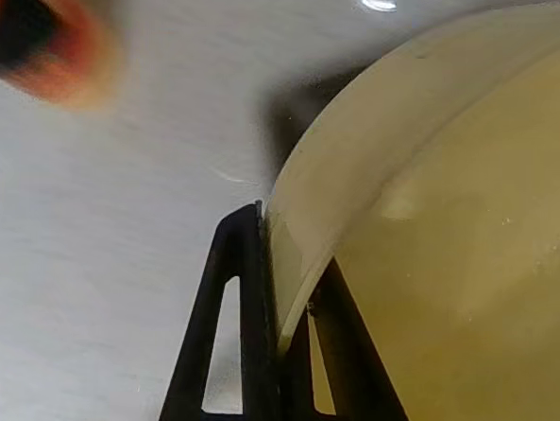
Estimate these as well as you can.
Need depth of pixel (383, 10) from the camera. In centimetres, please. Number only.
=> 28.1
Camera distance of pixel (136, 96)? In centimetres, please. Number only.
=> 31.8
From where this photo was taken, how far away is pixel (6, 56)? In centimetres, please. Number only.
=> 26.8
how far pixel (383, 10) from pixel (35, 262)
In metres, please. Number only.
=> 0.217
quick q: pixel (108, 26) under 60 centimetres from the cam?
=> yes
